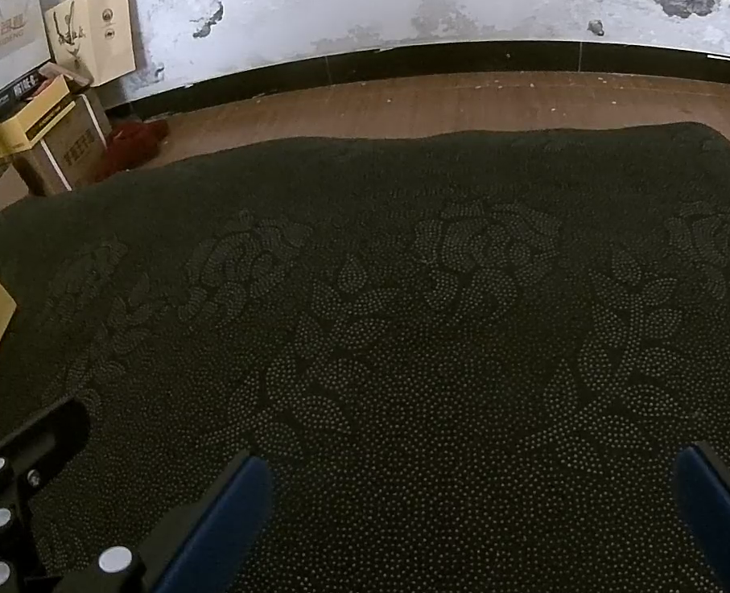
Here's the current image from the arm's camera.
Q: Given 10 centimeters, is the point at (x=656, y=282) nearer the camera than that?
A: No.
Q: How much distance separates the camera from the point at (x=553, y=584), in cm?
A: About 16.6 centimeters.
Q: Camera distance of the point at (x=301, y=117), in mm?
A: About 1423 millimeters.
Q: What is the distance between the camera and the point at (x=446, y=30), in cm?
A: About 134.3 centimeters.
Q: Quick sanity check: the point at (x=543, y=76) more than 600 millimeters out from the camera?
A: Yes.
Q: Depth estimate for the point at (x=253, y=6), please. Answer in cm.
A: About 135.1 centimeters.
